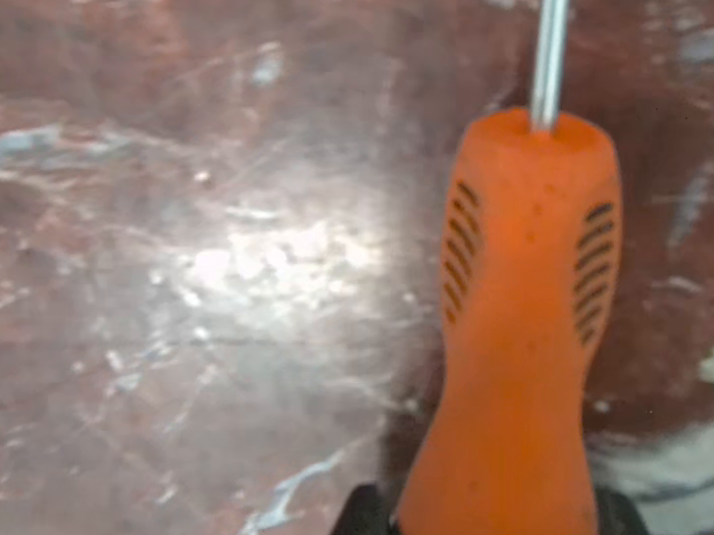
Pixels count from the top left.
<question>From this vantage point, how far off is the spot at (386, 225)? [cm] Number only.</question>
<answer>8.8</answer>
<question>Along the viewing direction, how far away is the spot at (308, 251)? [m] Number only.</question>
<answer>0.093</answer>
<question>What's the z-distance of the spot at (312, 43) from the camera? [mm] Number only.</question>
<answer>80</answer>
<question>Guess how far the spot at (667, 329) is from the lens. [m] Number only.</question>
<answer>0.083</answer>
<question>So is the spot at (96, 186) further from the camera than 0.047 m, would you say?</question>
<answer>Yes.</answer>
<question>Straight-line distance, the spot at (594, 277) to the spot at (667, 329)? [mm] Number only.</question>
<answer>23</answer>
